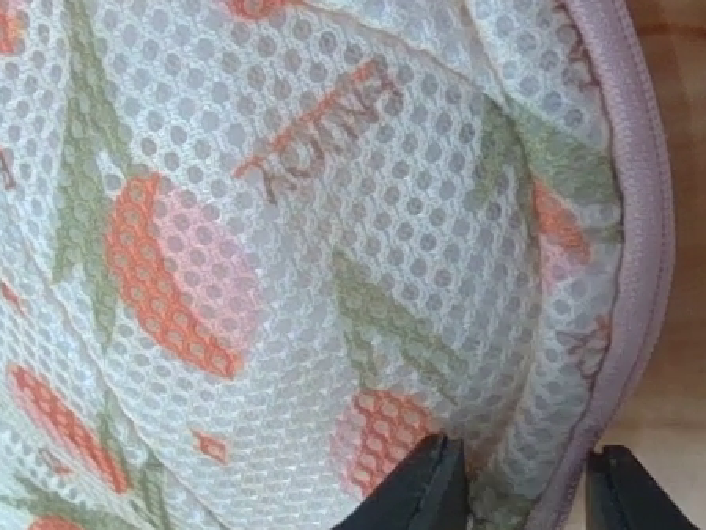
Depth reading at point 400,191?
0.139 metres
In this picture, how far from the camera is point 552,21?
0.128 metres
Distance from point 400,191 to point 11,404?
0.096 metres
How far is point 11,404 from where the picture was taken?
0.197 metres
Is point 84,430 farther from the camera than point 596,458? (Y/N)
Y
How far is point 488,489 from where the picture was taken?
0.146 metres
